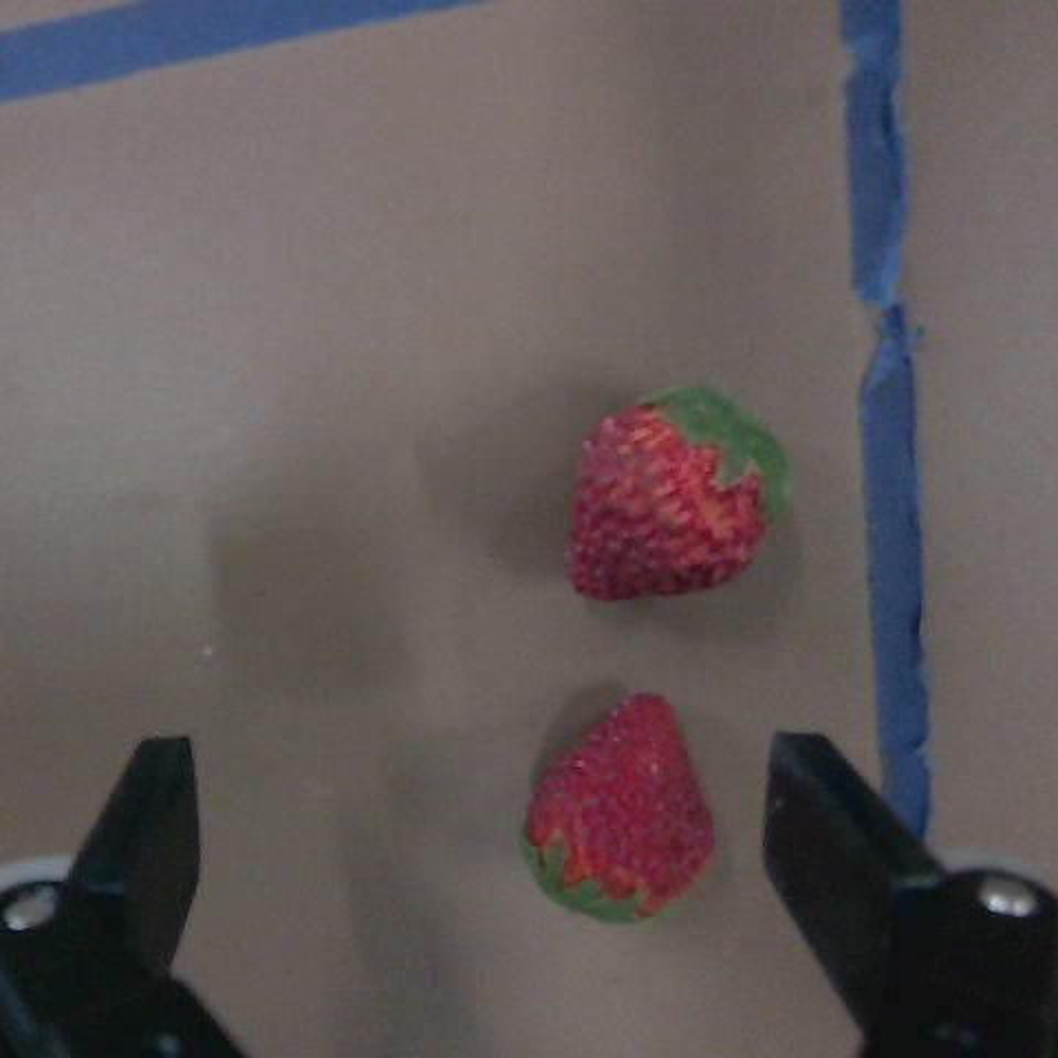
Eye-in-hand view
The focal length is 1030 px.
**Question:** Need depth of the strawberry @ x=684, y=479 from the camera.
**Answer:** Approximately 15.1 centimeters.

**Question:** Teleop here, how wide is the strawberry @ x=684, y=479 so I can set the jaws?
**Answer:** Approximately 3.2 centimeters.

